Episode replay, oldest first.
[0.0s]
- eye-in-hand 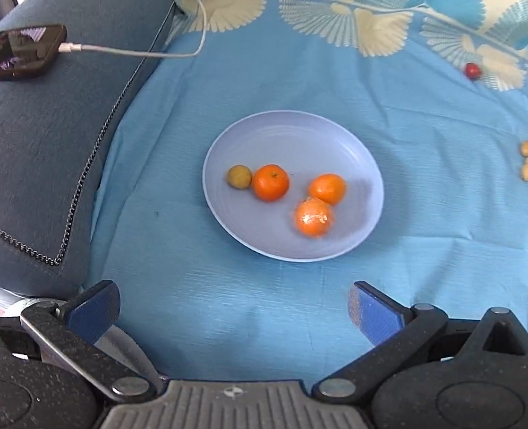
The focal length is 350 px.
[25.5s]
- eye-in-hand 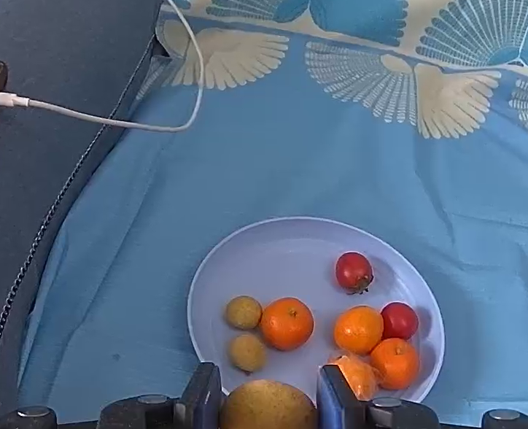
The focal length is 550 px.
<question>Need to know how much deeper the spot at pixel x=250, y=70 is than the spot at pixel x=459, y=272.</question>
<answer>About 7.6 in</answer>
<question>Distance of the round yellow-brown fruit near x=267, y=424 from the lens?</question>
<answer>About 5.0 in</answer>
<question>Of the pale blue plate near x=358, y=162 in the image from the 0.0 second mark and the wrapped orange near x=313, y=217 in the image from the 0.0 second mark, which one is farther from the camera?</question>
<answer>The pale blue plate</answer>
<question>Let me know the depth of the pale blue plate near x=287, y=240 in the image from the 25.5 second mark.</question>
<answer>About 18.2 in</answer>
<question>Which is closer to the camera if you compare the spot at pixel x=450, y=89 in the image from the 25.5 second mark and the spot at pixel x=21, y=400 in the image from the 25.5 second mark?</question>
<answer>The spot at pixel x=21, y=400 in the image from the 25.5 second mark</answer>
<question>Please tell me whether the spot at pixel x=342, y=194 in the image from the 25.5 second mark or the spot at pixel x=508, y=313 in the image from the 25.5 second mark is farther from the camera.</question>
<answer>The spot at pixel x=342, y=194 in the image from the 25.5 second mark</answer>
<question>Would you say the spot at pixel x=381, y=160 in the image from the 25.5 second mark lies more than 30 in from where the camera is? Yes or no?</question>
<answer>No</answer>
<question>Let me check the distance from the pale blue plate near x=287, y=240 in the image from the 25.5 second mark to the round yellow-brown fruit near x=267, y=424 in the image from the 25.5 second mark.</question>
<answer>About 13.4 in</answer>
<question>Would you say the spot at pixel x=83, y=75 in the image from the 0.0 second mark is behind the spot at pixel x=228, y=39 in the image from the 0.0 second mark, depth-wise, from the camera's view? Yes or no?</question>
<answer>No</answer>
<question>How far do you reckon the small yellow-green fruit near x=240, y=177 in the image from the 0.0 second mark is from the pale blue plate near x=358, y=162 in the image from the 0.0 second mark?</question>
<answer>About 5.6 in</answer>
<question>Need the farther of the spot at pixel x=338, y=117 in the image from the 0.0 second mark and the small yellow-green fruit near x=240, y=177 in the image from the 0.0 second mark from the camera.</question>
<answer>The spot at pixel x=338, y=117 in the image from the 0.0 second mark</answer>
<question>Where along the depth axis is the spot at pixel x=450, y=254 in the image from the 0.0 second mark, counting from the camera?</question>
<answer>About 14.3 in</answer>
